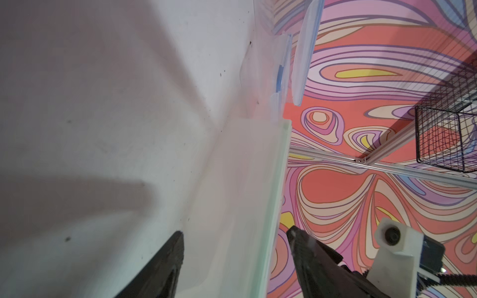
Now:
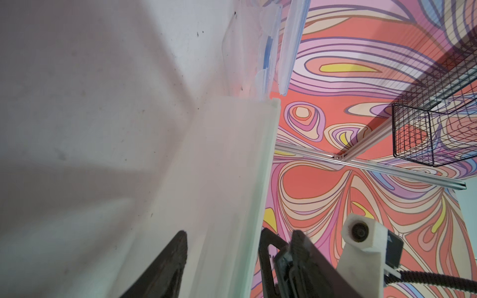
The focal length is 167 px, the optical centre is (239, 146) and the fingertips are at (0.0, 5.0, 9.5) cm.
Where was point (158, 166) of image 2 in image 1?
[193, 183]
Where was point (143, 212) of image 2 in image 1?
[183, 218]
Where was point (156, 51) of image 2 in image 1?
[191, 98]
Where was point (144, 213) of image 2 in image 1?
[183, 219]
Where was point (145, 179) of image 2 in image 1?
[185, 194]
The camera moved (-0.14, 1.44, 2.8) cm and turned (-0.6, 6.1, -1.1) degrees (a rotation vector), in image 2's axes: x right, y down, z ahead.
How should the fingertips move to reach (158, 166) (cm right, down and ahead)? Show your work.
Match in image 1: (193, 183)
Lens distortion: small
With the camera's turn undone = (193, 183) rotated by (0.6, -6.1, 1.1) degrees = (173, 181)
Parallax in x = 173 - 158 = 15 px
Pixels from centre = 173 - 239 = -66 px
Depth = (focal length * move right - pixels from centre * move ahead) / parallax = (167 * (-0.14) - (-66) * 2.8) / 15 = (-23.38 - (-184.8)) / 15 = 161.42 / 15 = 10.8 cm
Right of the camera = (x - centre x) * depth / focal length = (158 - 239) * 10.8 / 167 = -5.2 cm
Down from the camera = (y - centre y) * depth / focal length = (166 - 146) * 10.8 / 167 = 1.3 cm
Offset = (right, down, depth) - fingertips = (-5.2, 1.3, 10.8) - (0.0, 5.0, 9.5) = (-5.2, -3.7, 1.3) cm
Would the fingertips close on that exact spot? no
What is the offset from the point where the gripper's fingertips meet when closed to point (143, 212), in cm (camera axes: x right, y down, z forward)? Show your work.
Match in image 1: (183, 218)
Lens distortion: small
With the camera's turn undone = (183, 218) rotated by (0.6, -6.1, 1.1) degrees = (161, 218)
Parallax in x = 161 - 143 = 18 px
Pixels from centre = 161 - 239 = -78 px
Depth = (focal length * move right - pixels from centre * move ahead) / parallax = (167 * (-0.14) - (-78) * 2.8) / 18 = (-23.38 - (-218.4)) / 18 = 195.02 / 18 = 10.8 cm
Right of the camera ≈ -6.2 cm
Down from the camera ≈ 4.0 cm
Offset = (right, down, depth) - fingertips = (-6.2, 4.0, 10.8) - (0.0, 5.0, 9.5) = (-6.2, -1.0, 1.3) cm
Would the fingertips close on that exact spot? no
